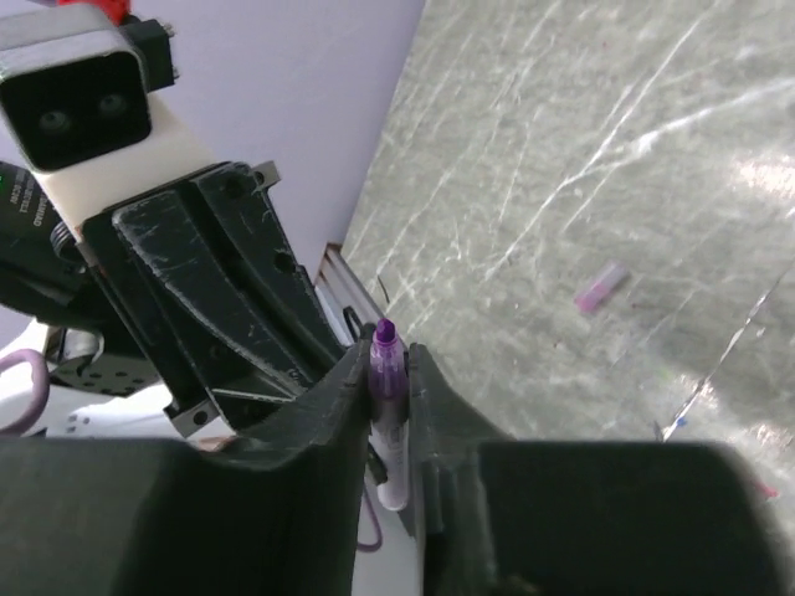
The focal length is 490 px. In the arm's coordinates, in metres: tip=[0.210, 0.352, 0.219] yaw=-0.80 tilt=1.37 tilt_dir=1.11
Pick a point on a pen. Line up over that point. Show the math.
Pen: at (388, 379)
Going straight down, the gripper lands at: (738, 394)
Gap right in the picture ≈ 0.022 m, ignoring height (the point only appears left of the landing spot because of the viewpoint)
Gap up in the picture ≈ -0.010 m, ignoring height (the point only appears above the landing spot because of the viewpoint)
Picture right, in the arm's axes = (cos(yaw), sin(yaw)) = (cos(-0.80), sin(-0.80)) = (0.697, -0.717)
Picture up, in the arm's axes = (-sin(yaw), cos(yaw)) = (0.717, 0.697)
Move = gap right * picture right + gap up * picture up = 0.022 * (0.697, -0.717) + (-0.010) * (0.717, 0.697) = (0.008, -0.023) m
Goal = tip + move = (0.210, 0.352) + (0.008, -0.023) = (0.218, 0.329) m
Distance to move = sqrt(0.008^2 + (-0.023)^2) = 0.024 m
Lined up already (within 0.02 m)? 0.024 >= 0.02, so no
